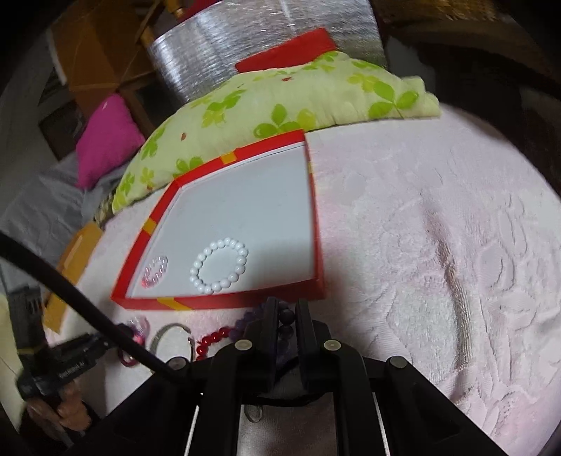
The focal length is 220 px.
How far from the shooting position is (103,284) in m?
0.302

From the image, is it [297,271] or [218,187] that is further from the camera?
[218,187]

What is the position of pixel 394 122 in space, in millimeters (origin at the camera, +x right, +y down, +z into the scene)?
(205, -233, 315)

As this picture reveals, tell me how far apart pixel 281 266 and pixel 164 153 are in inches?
17.38

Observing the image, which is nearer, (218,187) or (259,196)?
(259,196)

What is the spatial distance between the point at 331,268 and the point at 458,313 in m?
0.111

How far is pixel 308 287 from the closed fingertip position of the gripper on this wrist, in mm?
24

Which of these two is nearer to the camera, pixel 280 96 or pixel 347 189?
pixel 347 189

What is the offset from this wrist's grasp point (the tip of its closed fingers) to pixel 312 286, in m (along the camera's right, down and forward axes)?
(0.018, -0.010, 0.015)

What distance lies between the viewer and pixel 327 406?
109mm

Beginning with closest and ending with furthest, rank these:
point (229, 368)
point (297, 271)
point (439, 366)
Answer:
point (229, 368) → point (439, 366) → point (297, 271)

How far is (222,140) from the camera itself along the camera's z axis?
0.385 meters

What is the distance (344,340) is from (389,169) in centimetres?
21.0

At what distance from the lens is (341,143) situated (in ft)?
0.999

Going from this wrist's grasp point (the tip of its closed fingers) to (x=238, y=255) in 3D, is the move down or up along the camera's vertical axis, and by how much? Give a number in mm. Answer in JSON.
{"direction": "up", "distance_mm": 28}

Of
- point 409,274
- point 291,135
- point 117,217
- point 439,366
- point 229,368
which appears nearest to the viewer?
point 229,368

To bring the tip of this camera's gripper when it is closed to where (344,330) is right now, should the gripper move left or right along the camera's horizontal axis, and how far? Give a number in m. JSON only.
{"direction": "right", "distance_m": 0.041}

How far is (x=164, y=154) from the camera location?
0.423m

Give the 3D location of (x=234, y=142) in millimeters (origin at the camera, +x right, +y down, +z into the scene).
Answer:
(-100, -208, 386)

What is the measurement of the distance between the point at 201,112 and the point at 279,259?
42.9cm

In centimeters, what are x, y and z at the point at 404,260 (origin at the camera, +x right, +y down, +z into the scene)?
(9.8, 1.1, 15.7)

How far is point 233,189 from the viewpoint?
29.9 centimetres

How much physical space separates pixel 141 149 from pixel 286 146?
0.482 m

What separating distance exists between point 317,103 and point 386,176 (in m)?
0.209

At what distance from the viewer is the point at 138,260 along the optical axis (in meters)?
0.274

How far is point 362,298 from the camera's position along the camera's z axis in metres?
0.150

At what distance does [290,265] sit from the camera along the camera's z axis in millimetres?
186
